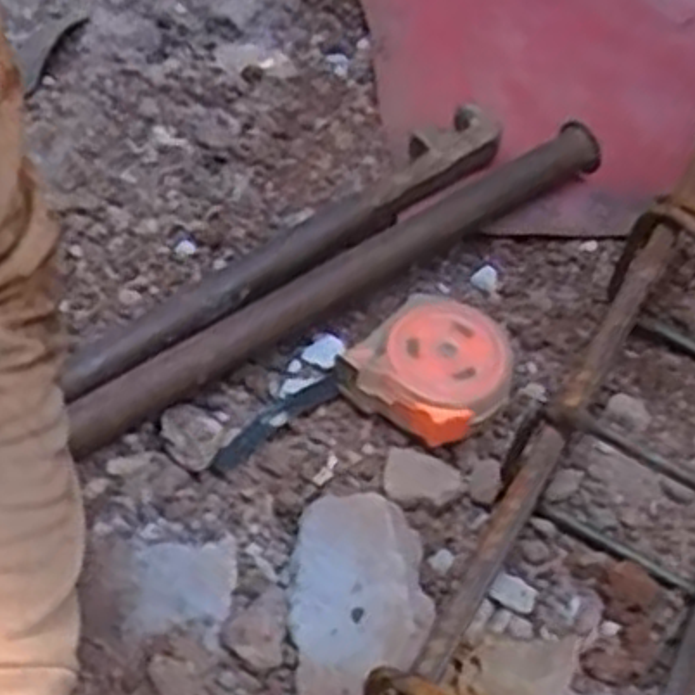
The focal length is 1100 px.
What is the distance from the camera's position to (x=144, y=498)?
557 millimetres

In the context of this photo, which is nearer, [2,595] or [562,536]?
[2,595]

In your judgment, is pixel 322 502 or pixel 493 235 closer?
pixel 322 502

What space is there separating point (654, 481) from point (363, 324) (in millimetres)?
196

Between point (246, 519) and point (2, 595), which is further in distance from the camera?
point (246, 519)

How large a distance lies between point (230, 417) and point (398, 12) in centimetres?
44.0

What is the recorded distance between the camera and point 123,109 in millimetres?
773

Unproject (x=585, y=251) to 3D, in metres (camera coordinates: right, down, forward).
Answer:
(0.151, -0.061, 0.688)

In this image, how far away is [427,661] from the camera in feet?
1.323

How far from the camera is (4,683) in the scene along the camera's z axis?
32.2 cm

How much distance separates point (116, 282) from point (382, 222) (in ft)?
0.536

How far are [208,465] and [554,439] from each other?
0.627 ft

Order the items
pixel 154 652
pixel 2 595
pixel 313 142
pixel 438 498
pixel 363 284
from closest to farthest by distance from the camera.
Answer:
pixel 2 595, pixel 154 652, pixel 438 498, pixel 363 284, pixel 313 142

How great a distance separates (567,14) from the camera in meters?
0.971

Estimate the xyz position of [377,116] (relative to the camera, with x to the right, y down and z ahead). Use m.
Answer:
(0.022, -0.163, 0.780)

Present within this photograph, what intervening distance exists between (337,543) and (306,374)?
0.120m

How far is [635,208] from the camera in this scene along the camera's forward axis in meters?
0.691

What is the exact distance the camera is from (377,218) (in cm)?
67.3

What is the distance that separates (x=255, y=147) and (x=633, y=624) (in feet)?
1.329

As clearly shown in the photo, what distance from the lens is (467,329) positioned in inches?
23.90

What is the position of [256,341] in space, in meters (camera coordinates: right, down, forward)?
(-0.049, -0.003, 0.608)

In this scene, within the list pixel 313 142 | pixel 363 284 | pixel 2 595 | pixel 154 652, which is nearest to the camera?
pixel 2 595

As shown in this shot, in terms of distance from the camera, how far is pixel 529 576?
0.543 meters
